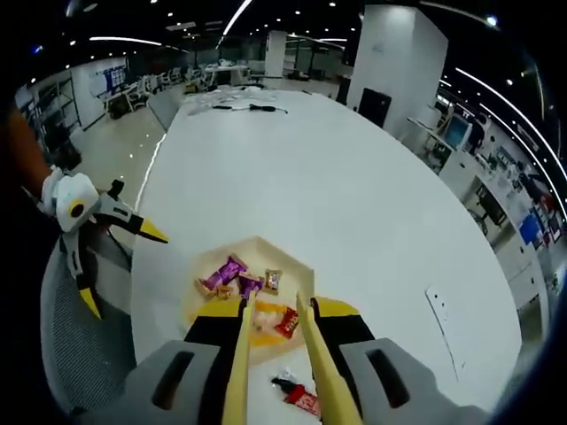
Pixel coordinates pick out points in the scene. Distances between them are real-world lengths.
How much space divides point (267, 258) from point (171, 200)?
0.916 ft

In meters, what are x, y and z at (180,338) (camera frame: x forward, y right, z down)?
(0.217, -0.156, 0.191)

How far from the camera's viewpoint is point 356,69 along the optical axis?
2109mm

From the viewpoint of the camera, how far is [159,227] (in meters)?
0.347

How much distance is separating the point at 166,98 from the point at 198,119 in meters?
0.341

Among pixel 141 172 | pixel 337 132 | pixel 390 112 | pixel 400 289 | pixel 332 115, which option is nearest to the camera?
pixel 400 289

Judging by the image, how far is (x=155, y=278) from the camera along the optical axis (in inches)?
10.84

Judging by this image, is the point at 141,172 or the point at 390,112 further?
the point at 390,112

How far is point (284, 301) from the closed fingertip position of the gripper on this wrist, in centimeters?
17.1

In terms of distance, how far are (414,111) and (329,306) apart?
2.870 m

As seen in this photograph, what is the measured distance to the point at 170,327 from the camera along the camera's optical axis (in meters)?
0.226

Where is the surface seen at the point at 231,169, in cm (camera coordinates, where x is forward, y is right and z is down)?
(49.9, -13.5, -13.2)

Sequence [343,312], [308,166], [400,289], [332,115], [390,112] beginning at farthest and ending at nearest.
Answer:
[390,112], [332,115], [308,166], [400,289], [343,312]

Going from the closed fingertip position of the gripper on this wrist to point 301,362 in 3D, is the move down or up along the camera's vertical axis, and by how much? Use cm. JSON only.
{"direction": "down", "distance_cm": 16.3}

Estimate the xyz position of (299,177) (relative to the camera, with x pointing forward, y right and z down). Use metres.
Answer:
(0.502, 0.051, -0.108)

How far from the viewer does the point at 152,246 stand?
1.039 ft

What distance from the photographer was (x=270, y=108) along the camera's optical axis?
34.48 inches

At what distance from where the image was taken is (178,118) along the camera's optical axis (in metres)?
0.784

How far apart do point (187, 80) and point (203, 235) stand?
6284mm

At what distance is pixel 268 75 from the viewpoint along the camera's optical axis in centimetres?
452.6

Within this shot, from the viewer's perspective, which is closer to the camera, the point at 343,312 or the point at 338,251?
the point at 343,312

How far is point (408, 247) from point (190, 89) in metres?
5.824

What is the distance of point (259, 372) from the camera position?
0.663 ft

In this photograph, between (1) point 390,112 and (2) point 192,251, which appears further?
(1) point 390,112

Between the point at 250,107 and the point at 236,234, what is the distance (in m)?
0.802

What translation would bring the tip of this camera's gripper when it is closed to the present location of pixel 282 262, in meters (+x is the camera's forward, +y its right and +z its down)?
(0.186, -0.008, 0.022)

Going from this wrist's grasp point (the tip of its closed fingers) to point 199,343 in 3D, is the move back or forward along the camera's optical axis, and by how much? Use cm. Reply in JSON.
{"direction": "back", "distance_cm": 7.1}
